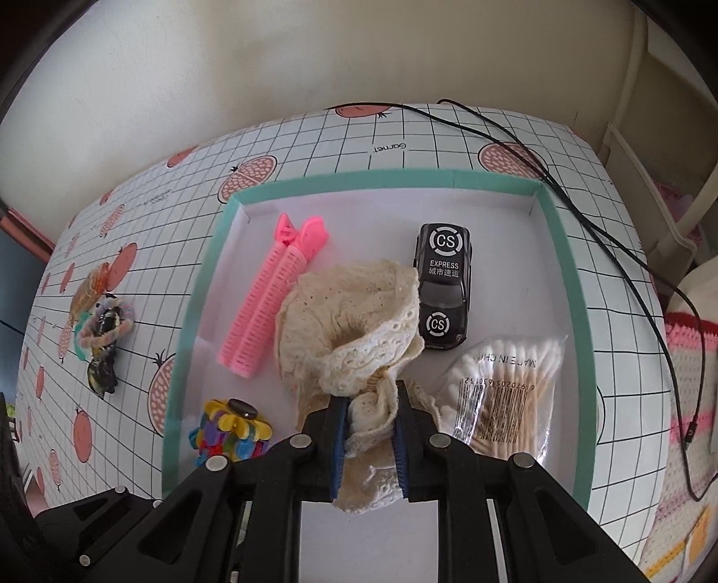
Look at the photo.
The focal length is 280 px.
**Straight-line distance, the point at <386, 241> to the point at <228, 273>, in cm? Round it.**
About 11 cm

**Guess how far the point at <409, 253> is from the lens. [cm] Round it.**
About 16 cm

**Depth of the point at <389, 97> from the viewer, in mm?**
About 285 mm

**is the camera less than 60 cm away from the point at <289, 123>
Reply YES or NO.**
YES

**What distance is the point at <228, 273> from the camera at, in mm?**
About 182 mm

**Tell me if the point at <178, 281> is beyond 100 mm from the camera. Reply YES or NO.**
YES

